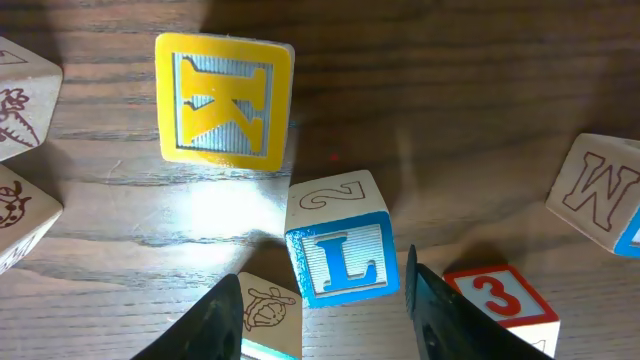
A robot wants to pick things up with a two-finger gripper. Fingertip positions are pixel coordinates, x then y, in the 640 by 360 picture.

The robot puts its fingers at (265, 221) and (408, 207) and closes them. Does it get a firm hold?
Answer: Yes

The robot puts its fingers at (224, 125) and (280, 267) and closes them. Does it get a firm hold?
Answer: No

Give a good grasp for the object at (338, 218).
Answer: [[265, 236], [411, 207]]

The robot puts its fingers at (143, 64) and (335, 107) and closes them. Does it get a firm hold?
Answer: Yes

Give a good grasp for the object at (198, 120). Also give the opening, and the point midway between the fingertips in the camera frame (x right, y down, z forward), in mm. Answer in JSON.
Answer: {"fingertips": [[148, 82], [328, 101]], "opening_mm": 53, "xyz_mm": [-23, -26, 96]}

